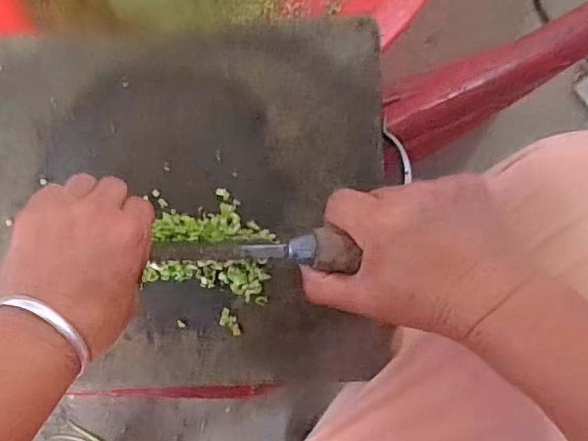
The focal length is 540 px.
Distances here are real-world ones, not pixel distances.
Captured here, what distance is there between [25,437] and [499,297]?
262 mm

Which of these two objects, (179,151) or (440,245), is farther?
(179,151)

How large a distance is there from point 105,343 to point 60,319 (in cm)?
3.4

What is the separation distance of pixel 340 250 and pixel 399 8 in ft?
1.56

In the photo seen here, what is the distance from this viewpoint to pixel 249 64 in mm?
433

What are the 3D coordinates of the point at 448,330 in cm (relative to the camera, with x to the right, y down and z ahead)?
(8.5, 6.4, 33.0)

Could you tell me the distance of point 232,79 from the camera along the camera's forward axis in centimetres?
42.9

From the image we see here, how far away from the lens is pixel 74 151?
403 mm

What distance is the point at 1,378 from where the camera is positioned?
231 millimetres

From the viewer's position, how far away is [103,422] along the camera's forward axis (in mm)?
729

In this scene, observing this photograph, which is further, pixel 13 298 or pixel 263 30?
pixel 263 30

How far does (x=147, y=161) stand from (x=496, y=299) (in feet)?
0.84

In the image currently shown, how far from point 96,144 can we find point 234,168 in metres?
0.11

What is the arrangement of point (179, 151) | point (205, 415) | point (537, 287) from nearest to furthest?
point (537, 287), point (179, 151), point (205, 415)

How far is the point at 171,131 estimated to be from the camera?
41.9 centimetres

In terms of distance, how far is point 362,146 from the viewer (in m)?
0.45

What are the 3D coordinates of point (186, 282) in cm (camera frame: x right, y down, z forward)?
(-8.3, 4.7, 40.9)

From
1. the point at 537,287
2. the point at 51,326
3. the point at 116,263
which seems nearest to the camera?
the point at 51,326

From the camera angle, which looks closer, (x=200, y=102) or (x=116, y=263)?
(x=116, y=263)

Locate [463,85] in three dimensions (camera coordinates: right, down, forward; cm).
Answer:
(12.7, -10.2, 48.8)

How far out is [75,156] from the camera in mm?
402

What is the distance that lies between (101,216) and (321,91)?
8.51 inches

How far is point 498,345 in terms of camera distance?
31.8cm
